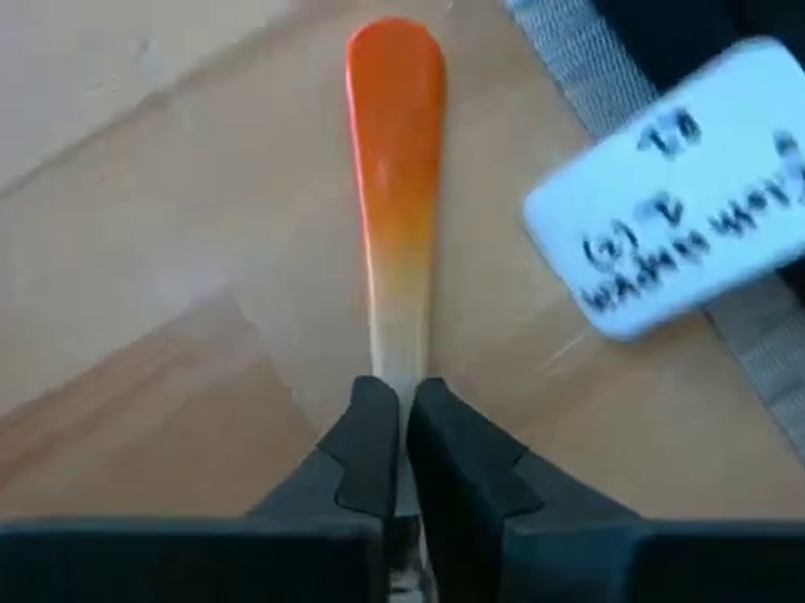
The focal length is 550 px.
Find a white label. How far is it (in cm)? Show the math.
Position in the image: (696, 190)
Opposite edges: (637, 112), (756, 276)
Span in the image = √((756 − 637)² + (276 − 112)²) = 203 px
Physical span ≈ 3.7 cm
Distance from the camera = focal length × physical span ÷ span in the image = 550 × 3.7 ÷ 203 = 10.0 cm
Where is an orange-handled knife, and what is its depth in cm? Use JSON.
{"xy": [394, 168], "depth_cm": 11.2}
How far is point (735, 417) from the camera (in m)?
0.109
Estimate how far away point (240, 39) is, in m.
0.120
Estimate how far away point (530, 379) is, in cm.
11.1
